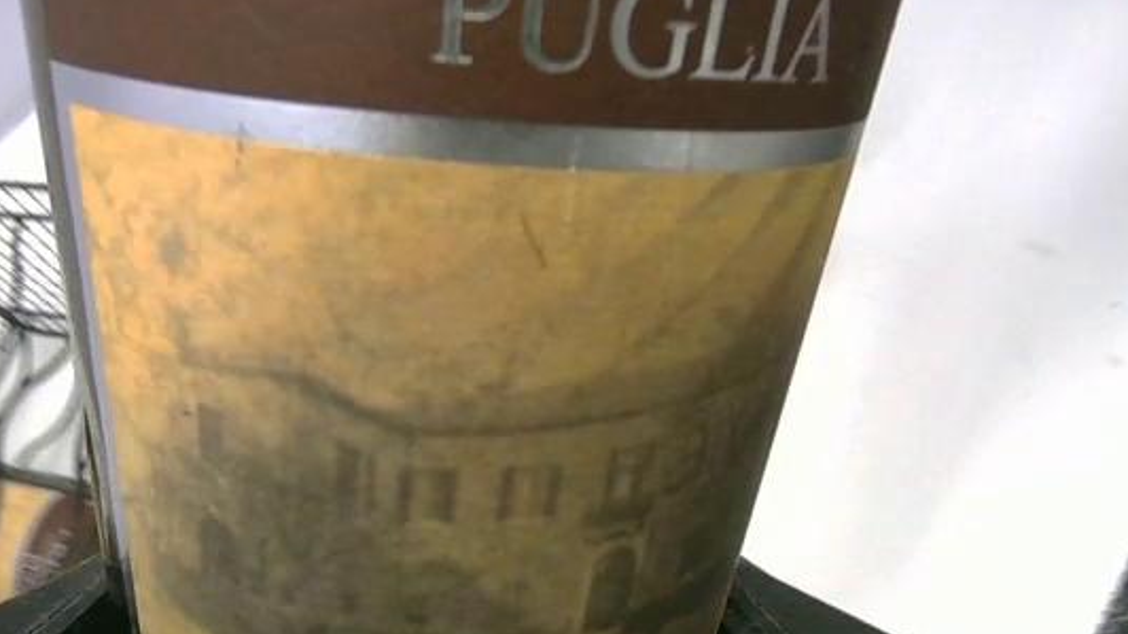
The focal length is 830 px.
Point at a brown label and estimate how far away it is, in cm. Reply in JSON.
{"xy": [609, 18], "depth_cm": 4.9}
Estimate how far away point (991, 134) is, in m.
0.435
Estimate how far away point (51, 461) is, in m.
0.463
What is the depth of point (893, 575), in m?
0.351
